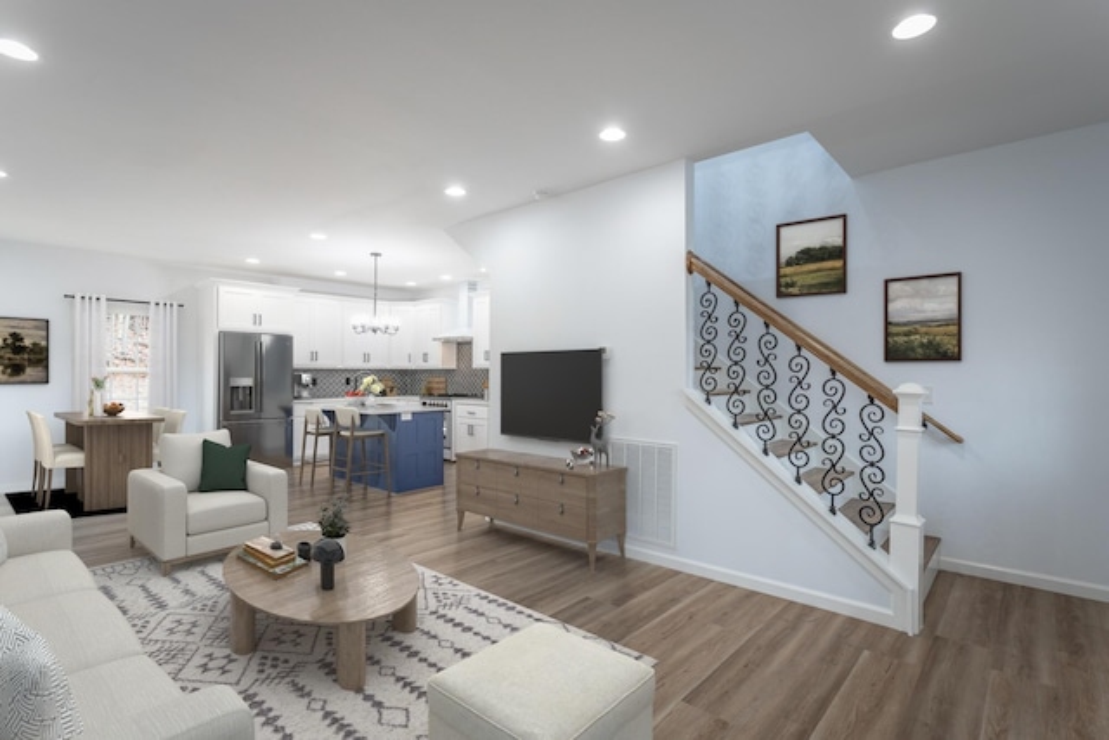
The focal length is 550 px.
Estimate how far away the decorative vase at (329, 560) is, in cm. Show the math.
Endpoints: (329, 537), (325, 591)
True size: about 25.5 cm
Apparent size = sqrt((329 - 325)^2 + (591 - 537)^2) = 54 px
Depth = focal length * true size / apparent size = 550 * 25.5 / 54 = 259.7 cm
